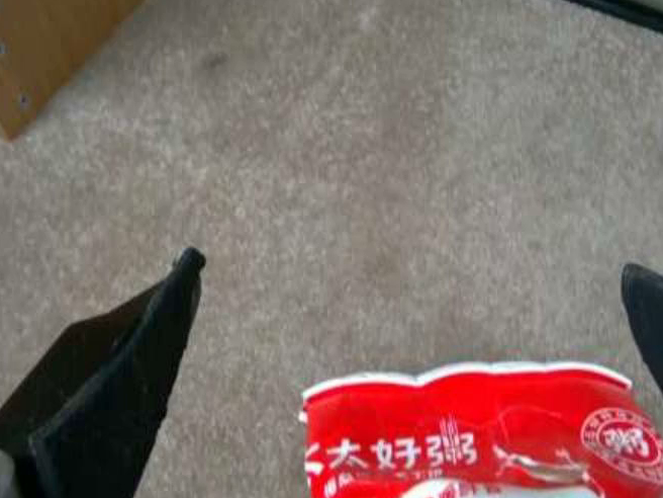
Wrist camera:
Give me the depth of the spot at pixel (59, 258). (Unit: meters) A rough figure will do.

0.30 m.

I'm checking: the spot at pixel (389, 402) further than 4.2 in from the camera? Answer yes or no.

Yes.

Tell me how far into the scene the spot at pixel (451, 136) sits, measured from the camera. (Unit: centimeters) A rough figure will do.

34 cm.

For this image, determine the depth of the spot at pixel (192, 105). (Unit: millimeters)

371 mm.

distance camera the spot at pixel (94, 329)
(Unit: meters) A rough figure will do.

0.09 m.

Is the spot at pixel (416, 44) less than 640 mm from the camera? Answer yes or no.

Yes.

